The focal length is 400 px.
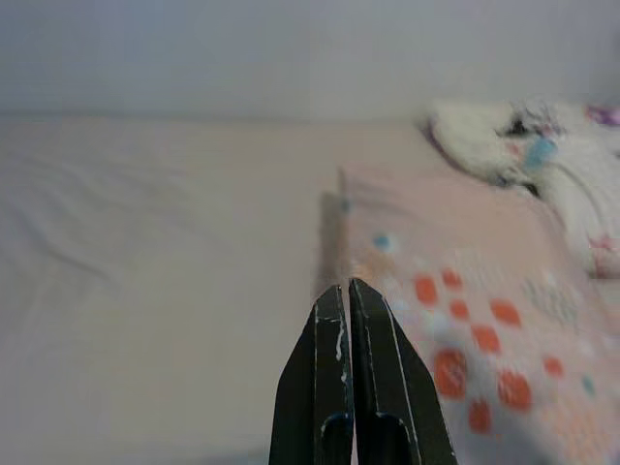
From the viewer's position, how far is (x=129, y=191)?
780mm

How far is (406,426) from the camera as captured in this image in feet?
0.216

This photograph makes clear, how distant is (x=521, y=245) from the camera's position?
19.70 inches

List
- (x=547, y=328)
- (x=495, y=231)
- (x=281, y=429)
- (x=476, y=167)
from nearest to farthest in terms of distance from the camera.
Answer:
(x=281, y=429) → (x=547, y=328) → (x=495, y=231) → (x=476, y=167)

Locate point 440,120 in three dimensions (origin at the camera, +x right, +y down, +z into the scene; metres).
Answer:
(0.328, -0.284, 1.019)

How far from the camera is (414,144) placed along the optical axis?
102.3 cm

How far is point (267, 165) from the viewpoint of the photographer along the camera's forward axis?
86.5cm

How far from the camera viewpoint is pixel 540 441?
340 mm

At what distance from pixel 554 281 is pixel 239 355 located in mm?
392

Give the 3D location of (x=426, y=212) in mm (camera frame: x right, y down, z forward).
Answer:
(159, -26, 552)

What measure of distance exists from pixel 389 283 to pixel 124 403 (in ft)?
1.083

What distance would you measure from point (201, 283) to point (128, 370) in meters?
0.159

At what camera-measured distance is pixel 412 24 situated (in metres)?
0.949

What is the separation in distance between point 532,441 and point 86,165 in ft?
2.872

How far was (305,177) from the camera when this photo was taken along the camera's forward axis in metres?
0.841

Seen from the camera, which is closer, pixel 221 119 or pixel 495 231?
pixel 495 231

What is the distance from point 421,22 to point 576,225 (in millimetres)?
596

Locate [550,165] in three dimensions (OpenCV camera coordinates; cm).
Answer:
(46.5, -12.9, 77.0)

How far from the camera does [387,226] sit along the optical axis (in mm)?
530

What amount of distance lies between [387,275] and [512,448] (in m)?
0.203

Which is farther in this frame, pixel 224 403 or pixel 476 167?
pixel 476 167

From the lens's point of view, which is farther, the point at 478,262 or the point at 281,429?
the point at 478,262

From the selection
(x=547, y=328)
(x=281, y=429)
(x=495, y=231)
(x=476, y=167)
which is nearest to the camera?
(x=281, y=429)
